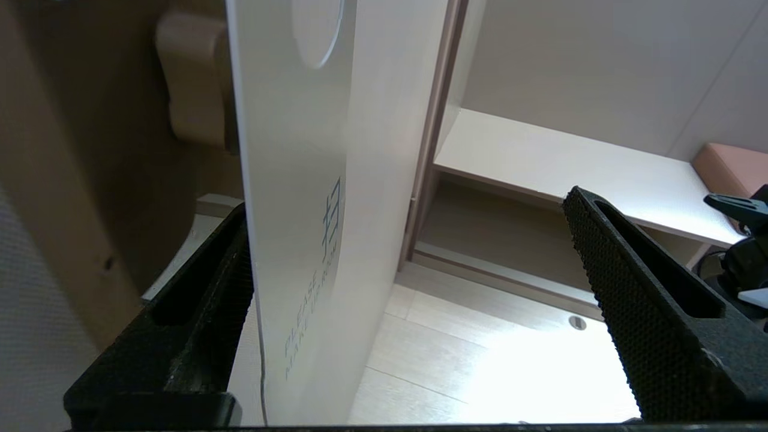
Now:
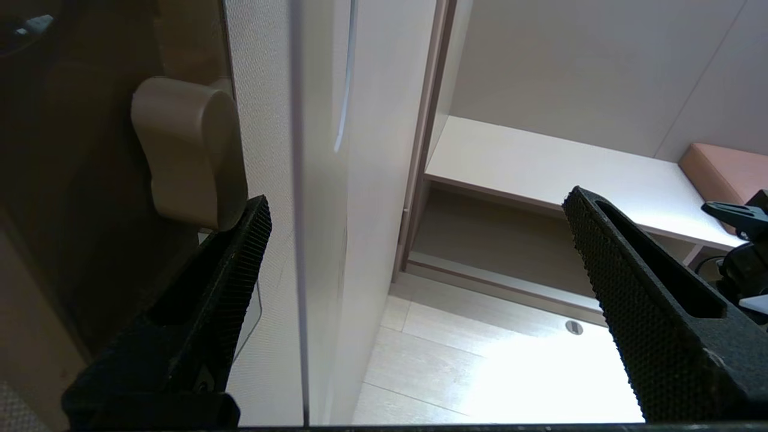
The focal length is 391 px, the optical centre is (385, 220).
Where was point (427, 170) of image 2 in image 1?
[436, 160]
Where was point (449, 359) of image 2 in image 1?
[451, 347]
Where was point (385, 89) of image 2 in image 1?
[394, 76]
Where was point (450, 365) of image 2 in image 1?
[452, 354]
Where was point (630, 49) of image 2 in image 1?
[646, 45]
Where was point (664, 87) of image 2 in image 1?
[680, 85]
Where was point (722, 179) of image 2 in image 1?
[735, 179]
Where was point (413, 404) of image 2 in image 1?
[414, 390]
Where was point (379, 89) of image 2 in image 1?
[387, 76]
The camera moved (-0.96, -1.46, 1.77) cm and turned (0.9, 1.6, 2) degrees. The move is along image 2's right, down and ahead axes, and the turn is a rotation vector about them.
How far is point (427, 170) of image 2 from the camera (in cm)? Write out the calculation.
In image 1: (436, 160)
Lens distortion: small
Corrected for the turn = (436, 160) rotated by (-0.9, -1.6, -2) degrees = (423, 165)
Parallax in y = 165 - 170 = -5 px, too small to triangulate
Estimated depth ≈ 116.8 cm
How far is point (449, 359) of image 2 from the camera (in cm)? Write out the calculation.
In image 1: (451, 347)
Lens distortion: small
Corrected for the turn = (451, 347) rotated by (-0.9, -1.6, -2) degrees = (445, 351)
Parallax in y = 351 - 359 = -8 px, too small to triangulate
Estimated depth ≈ 111.7 cm
